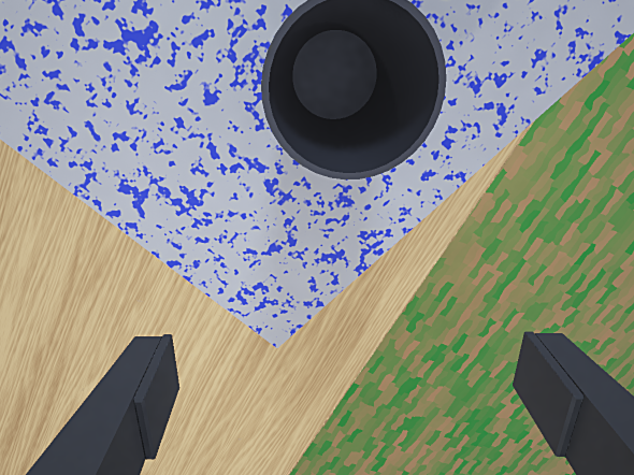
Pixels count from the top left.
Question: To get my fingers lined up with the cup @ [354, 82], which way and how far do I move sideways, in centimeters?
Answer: 1.9 centimeters to the right

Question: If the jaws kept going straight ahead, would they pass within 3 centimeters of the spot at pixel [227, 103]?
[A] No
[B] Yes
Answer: A

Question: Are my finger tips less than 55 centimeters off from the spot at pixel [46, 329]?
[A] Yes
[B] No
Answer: A

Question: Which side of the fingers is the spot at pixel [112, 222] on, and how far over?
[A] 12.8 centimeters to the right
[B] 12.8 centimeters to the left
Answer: B

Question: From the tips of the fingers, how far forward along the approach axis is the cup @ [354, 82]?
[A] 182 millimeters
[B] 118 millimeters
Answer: A

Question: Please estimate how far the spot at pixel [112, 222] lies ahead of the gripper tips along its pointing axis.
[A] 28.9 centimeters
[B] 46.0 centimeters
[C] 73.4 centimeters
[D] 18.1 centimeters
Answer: D

